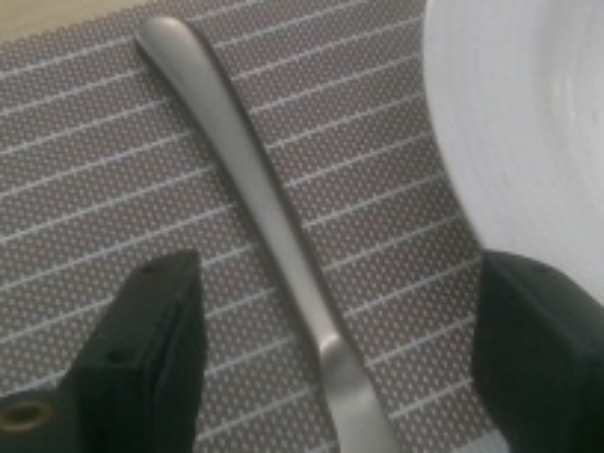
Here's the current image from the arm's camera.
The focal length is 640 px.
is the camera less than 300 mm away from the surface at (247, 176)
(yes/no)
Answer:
yes
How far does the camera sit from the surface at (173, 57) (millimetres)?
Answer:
173 mm
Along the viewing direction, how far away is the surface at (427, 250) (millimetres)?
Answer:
159 mm
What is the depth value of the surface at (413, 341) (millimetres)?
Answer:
148 mm
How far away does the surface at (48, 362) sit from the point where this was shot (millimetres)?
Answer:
139 mm
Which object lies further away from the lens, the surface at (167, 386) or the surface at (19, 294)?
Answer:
the surface at (19, 294)
